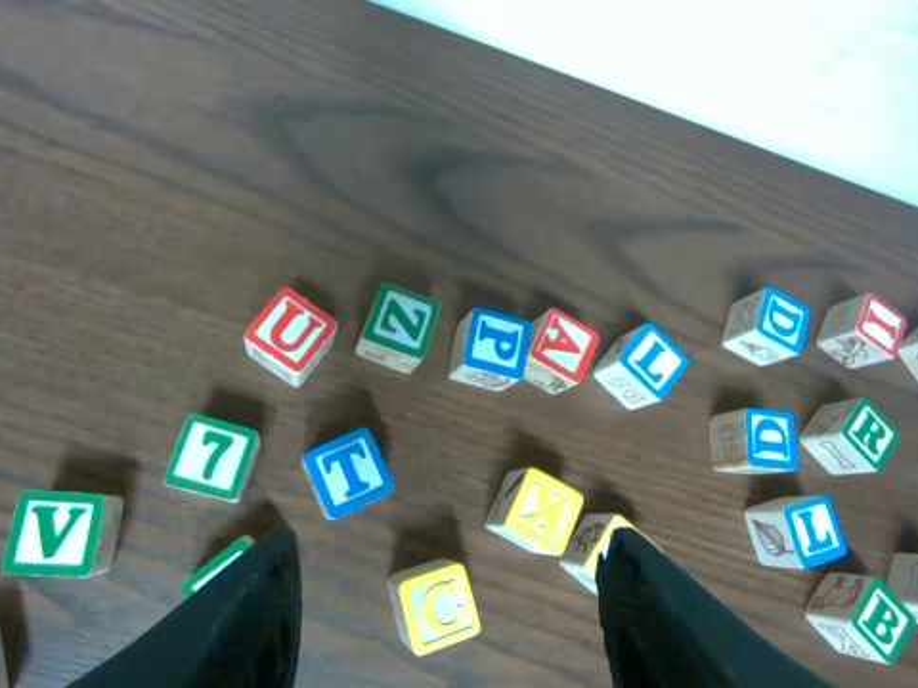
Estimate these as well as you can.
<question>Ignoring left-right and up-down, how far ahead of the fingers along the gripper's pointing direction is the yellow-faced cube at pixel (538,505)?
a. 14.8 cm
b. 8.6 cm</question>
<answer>a</answer>
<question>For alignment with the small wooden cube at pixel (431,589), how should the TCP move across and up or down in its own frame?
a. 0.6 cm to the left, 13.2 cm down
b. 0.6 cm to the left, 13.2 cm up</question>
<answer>a</answer>
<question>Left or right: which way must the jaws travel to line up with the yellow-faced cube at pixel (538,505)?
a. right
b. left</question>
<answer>a</answer>
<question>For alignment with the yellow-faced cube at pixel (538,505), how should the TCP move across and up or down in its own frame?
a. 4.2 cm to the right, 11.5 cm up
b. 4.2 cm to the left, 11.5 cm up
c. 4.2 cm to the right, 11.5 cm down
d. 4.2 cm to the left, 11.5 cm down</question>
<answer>c</answer>
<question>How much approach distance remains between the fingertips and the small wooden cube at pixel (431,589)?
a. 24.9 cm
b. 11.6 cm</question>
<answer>b</answer>
